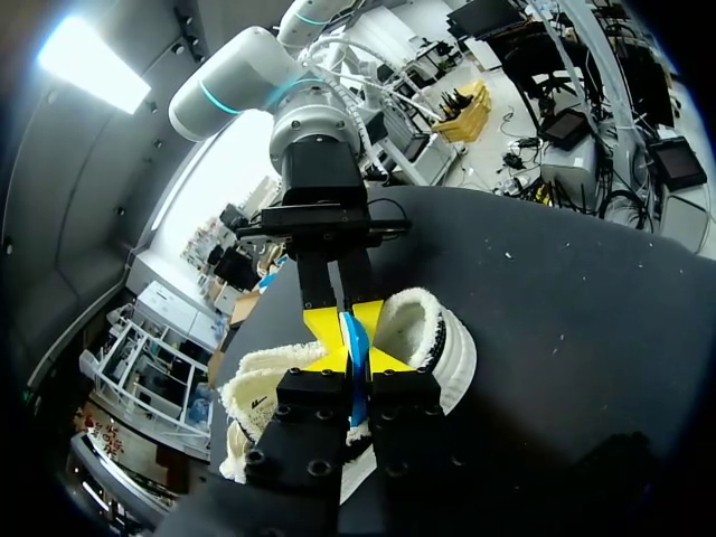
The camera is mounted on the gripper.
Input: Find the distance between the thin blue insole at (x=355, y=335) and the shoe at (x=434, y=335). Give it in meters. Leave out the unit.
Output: 0.04
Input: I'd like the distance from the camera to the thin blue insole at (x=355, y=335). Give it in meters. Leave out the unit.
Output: 0.11
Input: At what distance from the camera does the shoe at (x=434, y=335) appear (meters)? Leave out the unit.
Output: 0.11
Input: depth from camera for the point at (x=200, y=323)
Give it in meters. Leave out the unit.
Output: 3.41
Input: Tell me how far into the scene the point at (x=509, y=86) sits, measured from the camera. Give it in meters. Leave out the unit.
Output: 1.73
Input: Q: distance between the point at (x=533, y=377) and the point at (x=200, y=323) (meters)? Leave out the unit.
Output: 4.54
